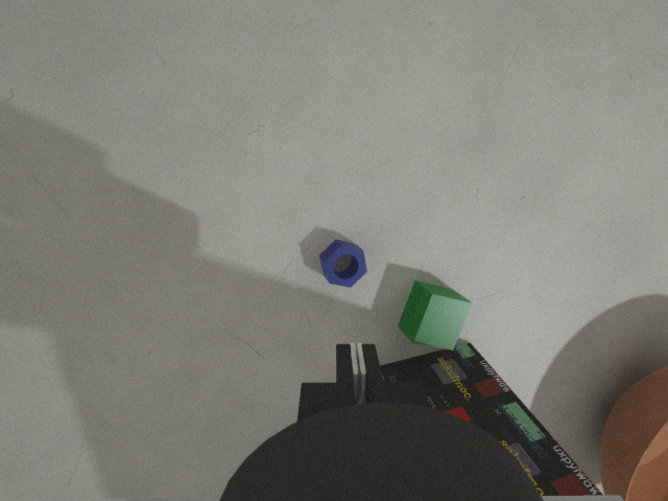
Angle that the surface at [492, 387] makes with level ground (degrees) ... 79
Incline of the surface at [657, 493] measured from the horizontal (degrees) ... 48
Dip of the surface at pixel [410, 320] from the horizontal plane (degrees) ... 90
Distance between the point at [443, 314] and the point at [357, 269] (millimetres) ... 50
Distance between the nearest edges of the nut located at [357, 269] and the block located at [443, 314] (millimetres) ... 33
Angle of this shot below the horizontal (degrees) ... 66
